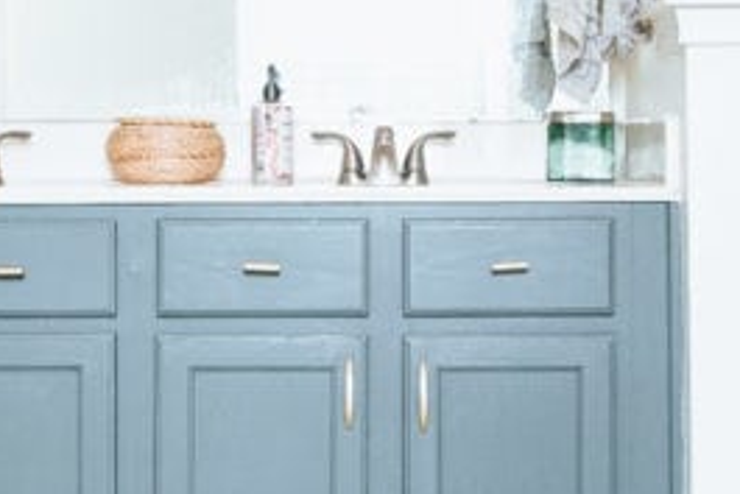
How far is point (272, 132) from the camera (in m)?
3.40
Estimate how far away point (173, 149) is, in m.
3.22
